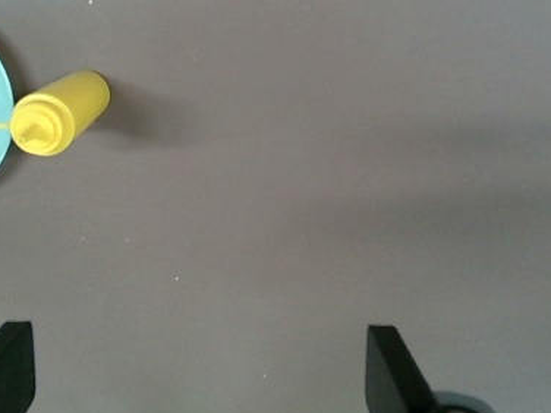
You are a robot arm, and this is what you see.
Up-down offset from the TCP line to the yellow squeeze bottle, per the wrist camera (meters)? Up: 0.043 m.
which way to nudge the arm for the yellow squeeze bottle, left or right Left.
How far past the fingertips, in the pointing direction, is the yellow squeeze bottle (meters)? 0.252 m.
